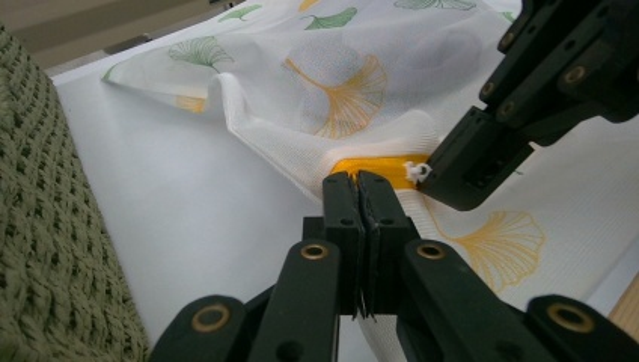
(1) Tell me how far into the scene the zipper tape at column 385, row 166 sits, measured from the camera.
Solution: 140 millimetres
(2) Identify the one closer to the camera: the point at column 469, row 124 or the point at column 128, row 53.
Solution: The point at column 469, row 124
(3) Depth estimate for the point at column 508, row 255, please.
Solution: 160 millimetres
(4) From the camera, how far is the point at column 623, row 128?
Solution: 210 millimetres
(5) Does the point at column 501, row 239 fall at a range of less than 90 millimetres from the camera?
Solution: No
